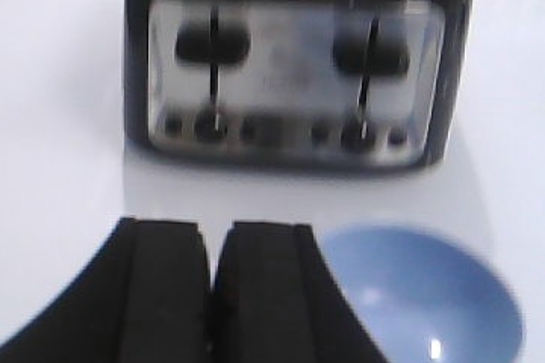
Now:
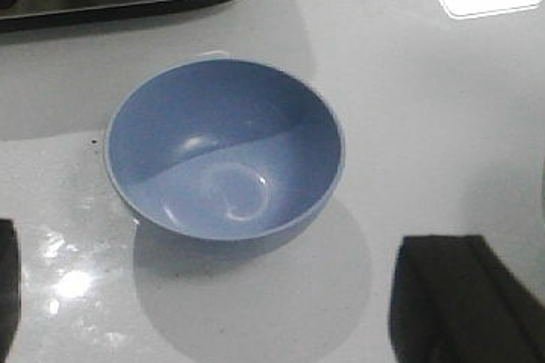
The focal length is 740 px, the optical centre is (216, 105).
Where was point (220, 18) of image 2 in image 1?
[401, 188]
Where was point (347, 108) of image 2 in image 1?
[523, 299]
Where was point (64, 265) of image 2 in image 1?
out of view
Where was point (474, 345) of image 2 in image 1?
on the gripper
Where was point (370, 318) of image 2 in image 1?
out of view
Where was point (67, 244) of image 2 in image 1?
out of view
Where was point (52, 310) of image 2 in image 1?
out of view
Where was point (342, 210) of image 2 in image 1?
out of view
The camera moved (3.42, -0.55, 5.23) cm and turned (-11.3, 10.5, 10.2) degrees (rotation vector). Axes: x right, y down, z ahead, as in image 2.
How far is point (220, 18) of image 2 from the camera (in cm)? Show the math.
Same point in image 1: (401, 188)
Lens distortion: small
With the camera's turn undone = (401, 188) rotated by (11.3, -10.5, -10.2) degrees = (261, 20)
Parallax in x = 261 - 220 = 41 px
Pixels from centre = 261 - 216 = 45 px
Depth = (focal length * move right - pixels from centre * move ahead) / parallax = (740 * 3.42 - 45 * 5.23) / 41 = (2530.8 - 235.35) / 41 = 2295.45 / 41 = 56.0 cm
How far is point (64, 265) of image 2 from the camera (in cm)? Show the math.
Same point in image 1: out of view, so can't triangulate
Depth by eye: about 42.1 cm
